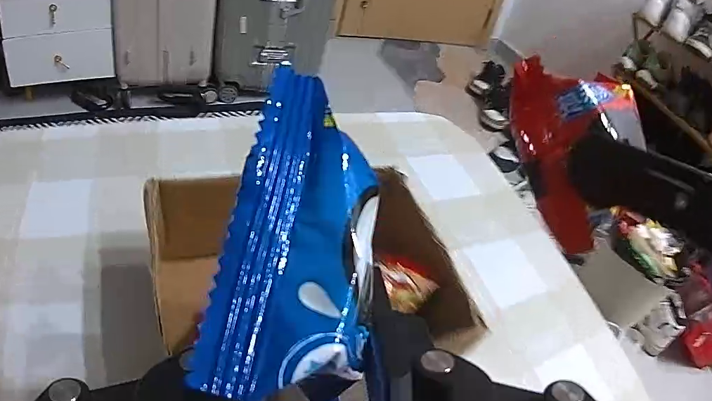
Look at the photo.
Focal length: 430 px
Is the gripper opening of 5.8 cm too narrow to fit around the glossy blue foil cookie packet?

no

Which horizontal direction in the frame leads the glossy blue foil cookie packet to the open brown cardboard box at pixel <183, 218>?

left

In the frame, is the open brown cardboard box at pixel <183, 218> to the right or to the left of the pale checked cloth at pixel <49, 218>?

right

